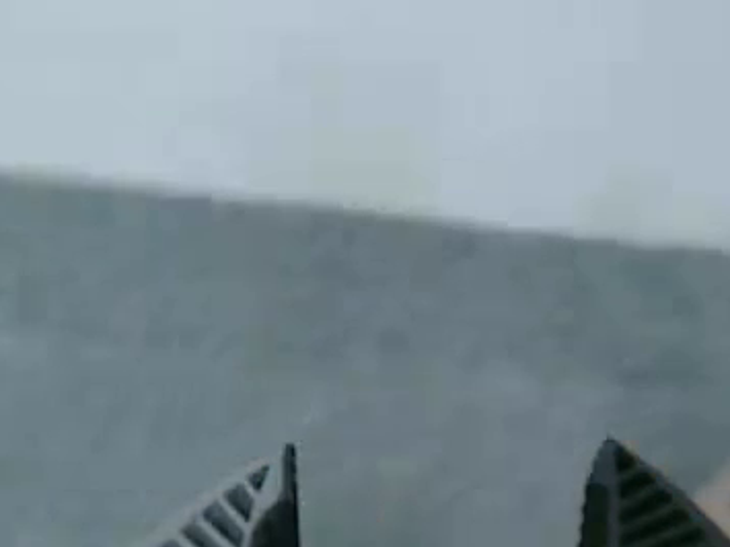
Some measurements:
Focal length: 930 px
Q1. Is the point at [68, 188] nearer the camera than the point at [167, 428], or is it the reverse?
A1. The point at [167, 428].

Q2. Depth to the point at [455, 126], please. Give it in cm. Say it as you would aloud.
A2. Forty-seven centimetres.

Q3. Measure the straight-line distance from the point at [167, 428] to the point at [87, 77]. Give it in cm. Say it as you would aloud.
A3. Seventeen centimetres.

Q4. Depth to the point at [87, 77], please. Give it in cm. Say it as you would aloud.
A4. Forty-three centimetres.

